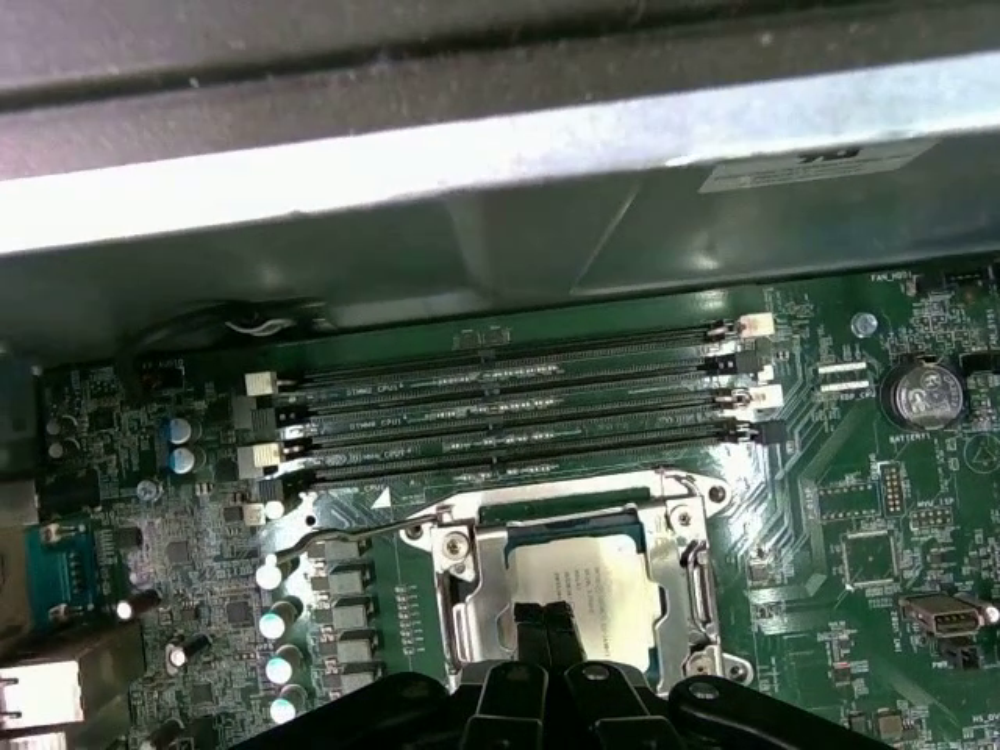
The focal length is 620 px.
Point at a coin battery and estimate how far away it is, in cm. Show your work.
Location: (922, 391)
Opposite edges: (880, 393), (964, 393)
Size in the image = 964 - 880 = 84 px
True size ≈ 2.4 cm
Depth = focal length · true size / size in the image = 620 · 2.4 / 84 = 17.7 cm
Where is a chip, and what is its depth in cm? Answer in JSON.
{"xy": [607, 574], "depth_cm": 18.4}
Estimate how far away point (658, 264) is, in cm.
15.5
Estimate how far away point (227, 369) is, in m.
0.194
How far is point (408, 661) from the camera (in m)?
0.192
